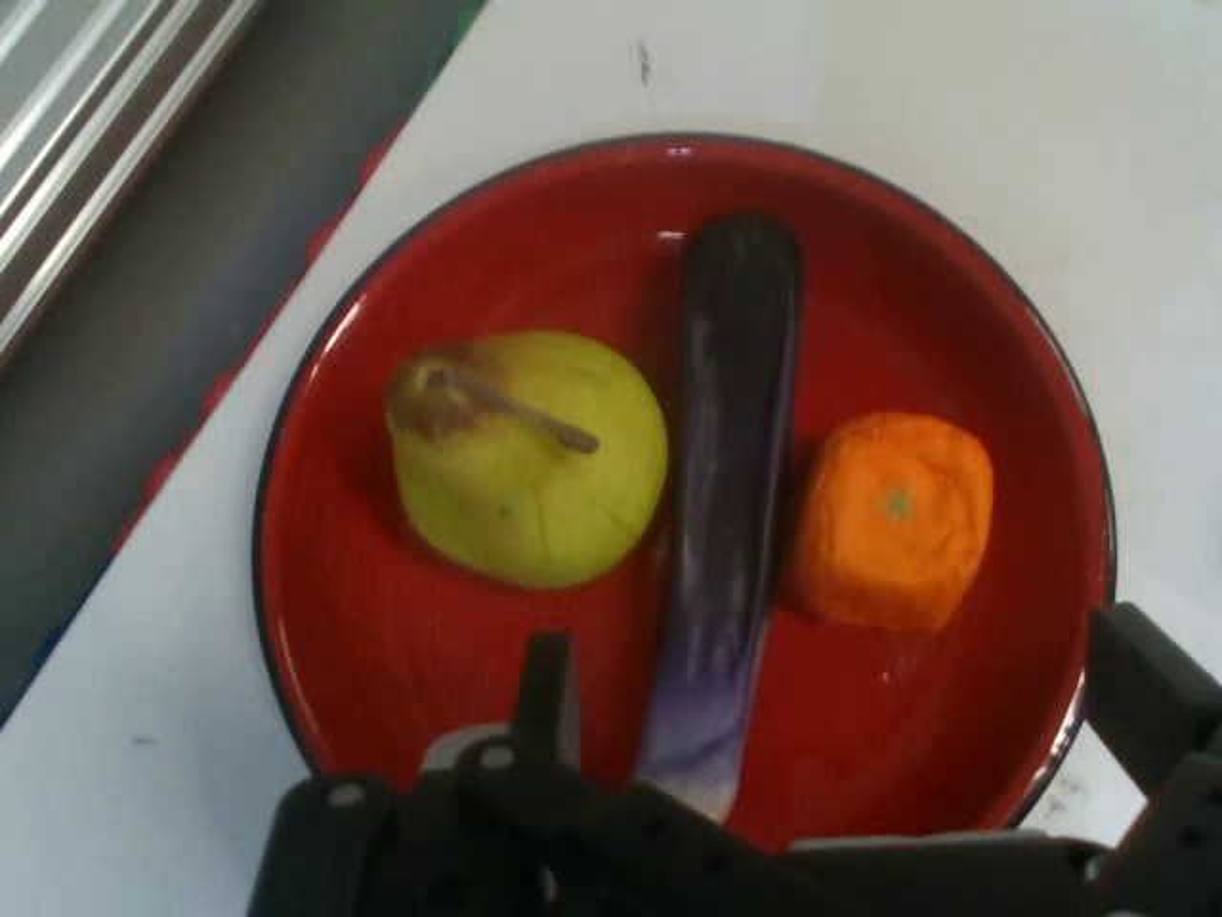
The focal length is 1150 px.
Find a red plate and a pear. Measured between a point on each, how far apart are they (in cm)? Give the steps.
Red plate: at (881, 730), depth ≈ 34.3 cm
Pear: at (527, 438), depth ≈ 28.9 cm
Gap across the image ≈ 13.2 cm
Depth gap = 34.3 - 28.9 = 5.4 cm
Distance = sqrt(gap across the image^2 + depth gap^2) = sqrt(13.2^2 + 5.4^2) = 14.3 cm
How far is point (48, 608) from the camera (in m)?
0.46
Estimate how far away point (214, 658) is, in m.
0.36
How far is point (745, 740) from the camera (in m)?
0.34
